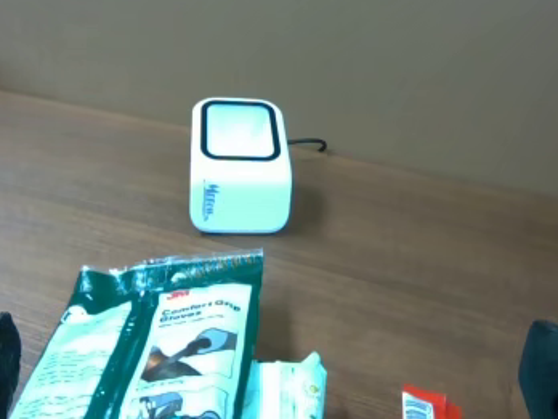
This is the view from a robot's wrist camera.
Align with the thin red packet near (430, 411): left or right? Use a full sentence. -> Compared with the jaws, the thin red packet near (430, 411) is off to the right.
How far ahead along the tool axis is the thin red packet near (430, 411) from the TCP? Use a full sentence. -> Only counting the approach direction, the thin red packet near (430, 411) is forward of the fingertip plane by 11.1 cm.
